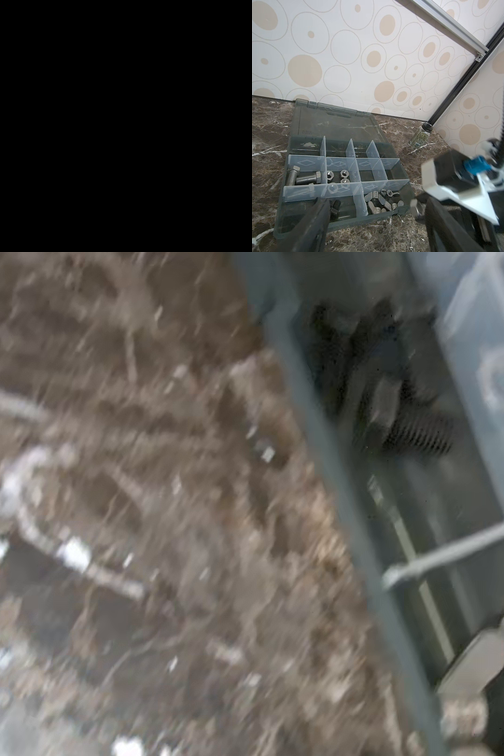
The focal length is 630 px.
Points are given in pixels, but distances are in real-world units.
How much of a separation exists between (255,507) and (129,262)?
0.299ft

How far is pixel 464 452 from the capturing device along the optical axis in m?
0.227

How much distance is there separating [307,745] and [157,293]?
0.157m

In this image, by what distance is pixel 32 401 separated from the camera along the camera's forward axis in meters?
0.243

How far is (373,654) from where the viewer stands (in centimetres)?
21.8

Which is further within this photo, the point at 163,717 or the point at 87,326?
the point at 87,326

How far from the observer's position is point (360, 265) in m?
0.246

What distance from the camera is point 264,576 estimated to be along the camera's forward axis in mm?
226

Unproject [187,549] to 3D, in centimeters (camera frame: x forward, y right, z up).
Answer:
(22.9, -1.9, -1.5)

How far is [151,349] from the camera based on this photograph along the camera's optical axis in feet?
0.802

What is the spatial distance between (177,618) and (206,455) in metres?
0.054

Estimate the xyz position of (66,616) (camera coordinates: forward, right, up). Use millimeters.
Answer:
(227, -57, -36)

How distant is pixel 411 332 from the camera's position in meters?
0.223

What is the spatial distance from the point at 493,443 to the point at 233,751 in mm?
134

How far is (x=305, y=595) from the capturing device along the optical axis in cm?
22.4

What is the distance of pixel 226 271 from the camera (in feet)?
0.819

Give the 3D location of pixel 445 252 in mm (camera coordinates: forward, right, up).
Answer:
(209, 64, 77)

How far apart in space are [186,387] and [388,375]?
0.071 meters

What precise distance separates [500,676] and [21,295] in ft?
0.667
